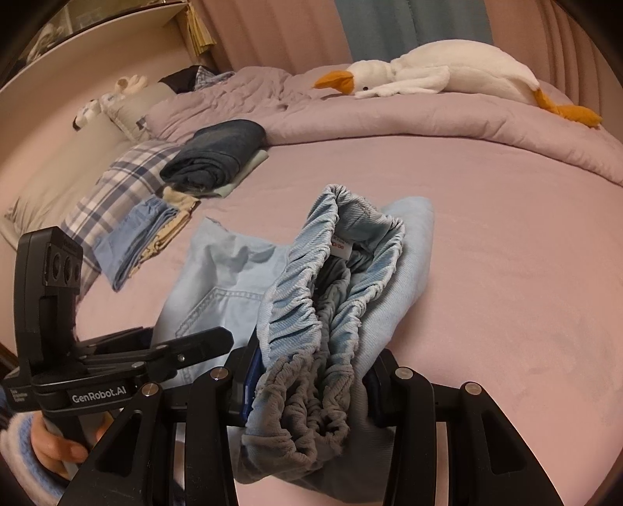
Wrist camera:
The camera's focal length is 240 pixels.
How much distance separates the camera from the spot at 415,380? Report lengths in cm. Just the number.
7.1

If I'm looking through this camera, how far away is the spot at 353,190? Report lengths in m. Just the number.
0.347

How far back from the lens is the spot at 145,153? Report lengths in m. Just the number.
0.565

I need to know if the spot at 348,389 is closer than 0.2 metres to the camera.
yep

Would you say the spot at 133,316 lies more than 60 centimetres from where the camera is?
nope

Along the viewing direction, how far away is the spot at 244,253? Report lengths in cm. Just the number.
21.2

